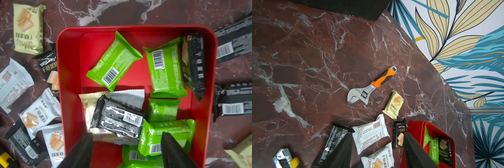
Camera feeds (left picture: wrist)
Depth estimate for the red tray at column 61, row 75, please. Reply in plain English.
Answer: Roughly 159 mm.
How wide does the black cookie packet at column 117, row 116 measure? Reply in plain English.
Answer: Probably around 44 mm.
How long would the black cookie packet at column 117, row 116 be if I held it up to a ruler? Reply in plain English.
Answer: I'd say 77 mm.
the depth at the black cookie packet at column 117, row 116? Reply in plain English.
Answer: I'd say 185 mm.
